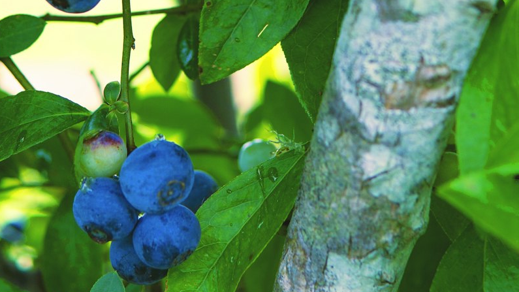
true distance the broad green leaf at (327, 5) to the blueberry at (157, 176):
6cm
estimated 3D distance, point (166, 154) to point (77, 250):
10cm
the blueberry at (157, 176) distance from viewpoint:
25cm
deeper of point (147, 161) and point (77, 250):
point (77, 250)
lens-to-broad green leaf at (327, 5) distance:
29cm
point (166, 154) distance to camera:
25cm
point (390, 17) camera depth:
22cm
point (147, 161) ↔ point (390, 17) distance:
6cm
